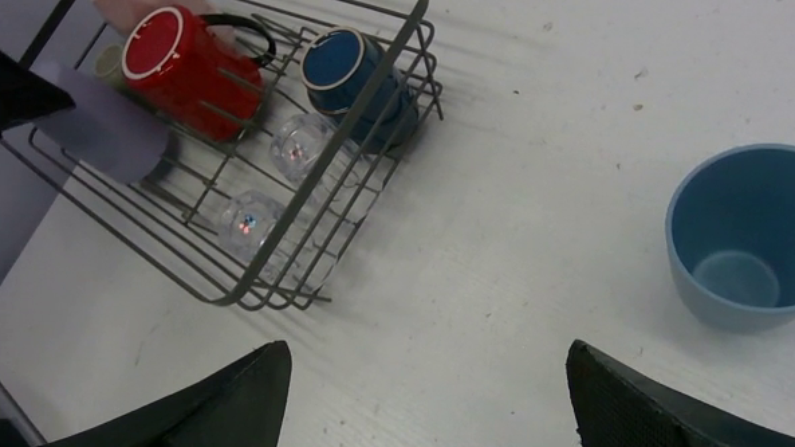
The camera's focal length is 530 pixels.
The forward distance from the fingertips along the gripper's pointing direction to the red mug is 323 millimeters.
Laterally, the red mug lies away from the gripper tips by 194 millimeters to the left.
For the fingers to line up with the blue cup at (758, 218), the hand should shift 179 millimeters to the right.
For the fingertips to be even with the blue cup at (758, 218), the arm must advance 126 millimeters.
